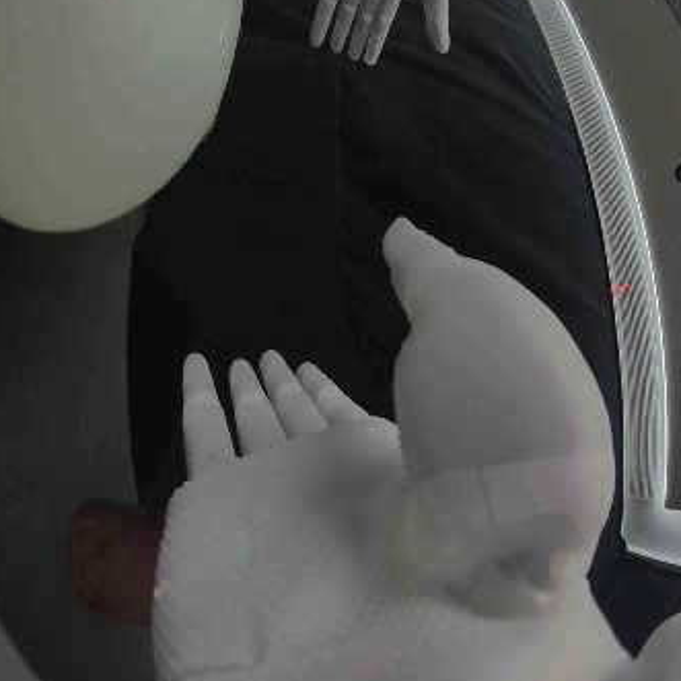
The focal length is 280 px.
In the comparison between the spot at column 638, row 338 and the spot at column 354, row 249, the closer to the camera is the spot at column 354, row 249.
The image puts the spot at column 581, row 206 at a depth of 88.3 centimetres.
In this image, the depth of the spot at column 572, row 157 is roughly 89.8 centimetres.
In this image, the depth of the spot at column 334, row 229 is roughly 62.3 centimetres.
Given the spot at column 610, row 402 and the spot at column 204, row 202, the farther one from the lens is the spot at column 610, row 402.
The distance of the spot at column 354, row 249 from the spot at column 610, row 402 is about 124.5 centimetres.
